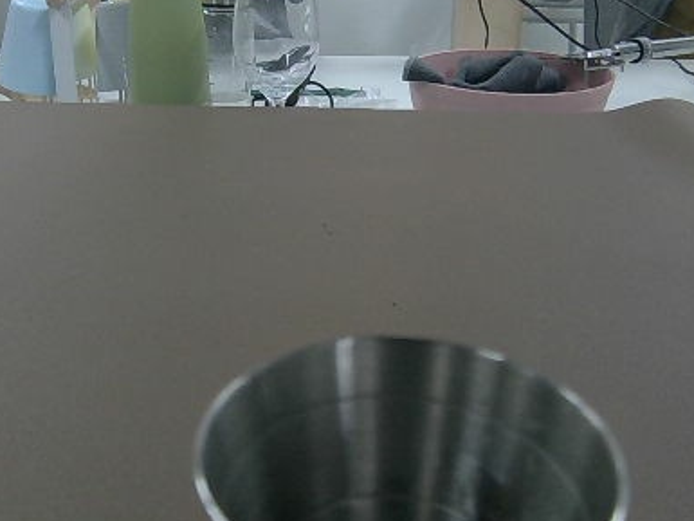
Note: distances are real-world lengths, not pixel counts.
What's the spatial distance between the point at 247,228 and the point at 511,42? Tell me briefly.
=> Around 869 mm.
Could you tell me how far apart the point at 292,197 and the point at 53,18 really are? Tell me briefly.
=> Best guess: 396 mm.
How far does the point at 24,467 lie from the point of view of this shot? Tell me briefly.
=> Maybe 269 mm.
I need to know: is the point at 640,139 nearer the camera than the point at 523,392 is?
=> No
